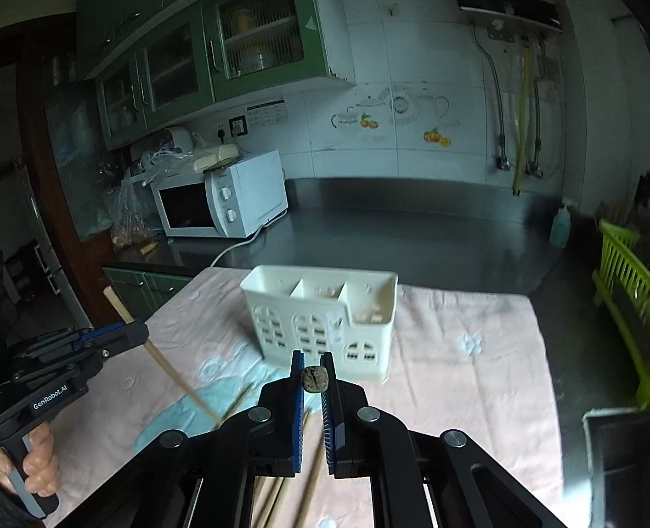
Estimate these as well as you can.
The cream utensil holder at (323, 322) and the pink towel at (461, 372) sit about 9 inches from each other.
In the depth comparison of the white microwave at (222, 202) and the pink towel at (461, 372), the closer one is the pink towel.
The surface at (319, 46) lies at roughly 22 inches from the camera.
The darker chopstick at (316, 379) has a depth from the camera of 4 inches.
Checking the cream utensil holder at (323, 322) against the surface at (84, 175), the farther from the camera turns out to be the surface at (84, 175).
